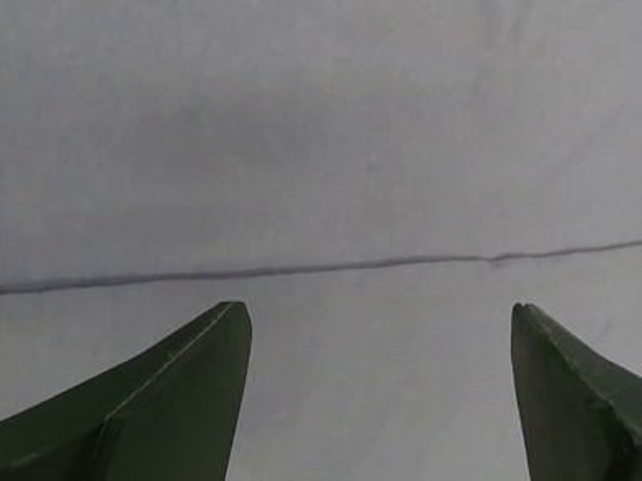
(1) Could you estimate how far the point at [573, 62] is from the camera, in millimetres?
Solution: Approximately 260 mm.
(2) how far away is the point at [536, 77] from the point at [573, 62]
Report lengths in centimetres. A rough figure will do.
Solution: 2 cm or so.
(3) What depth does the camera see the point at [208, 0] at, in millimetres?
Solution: Roughly 210 mm.
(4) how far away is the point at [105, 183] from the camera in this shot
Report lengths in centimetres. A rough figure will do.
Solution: 21 cm or so.
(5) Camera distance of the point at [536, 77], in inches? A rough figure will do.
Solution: Around 10 in.
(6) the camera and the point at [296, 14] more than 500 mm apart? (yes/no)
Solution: no
